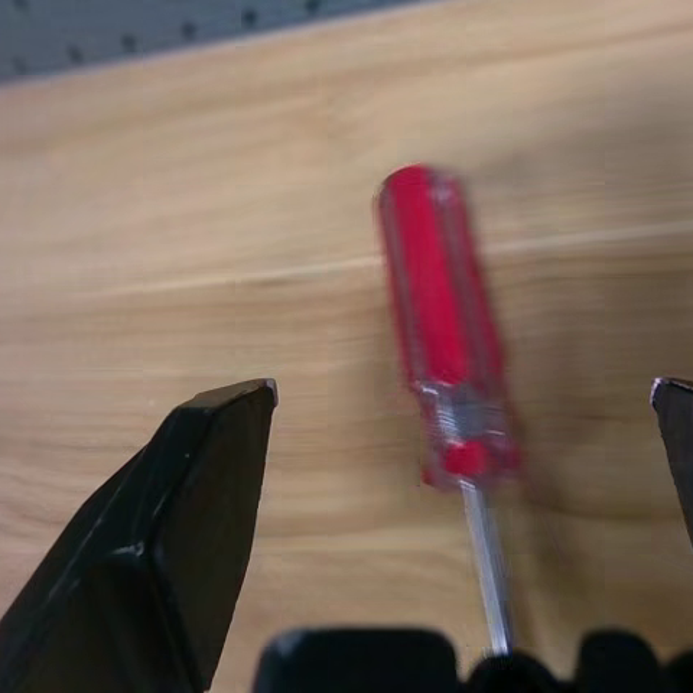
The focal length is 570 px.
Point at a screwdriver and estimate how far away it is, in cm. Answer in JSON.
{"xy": [443, 324], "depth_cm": 13.4}
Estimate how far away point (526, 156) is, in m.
0.17
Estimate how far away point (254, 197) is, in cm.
18.6
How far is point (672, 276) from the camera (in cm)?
14.3
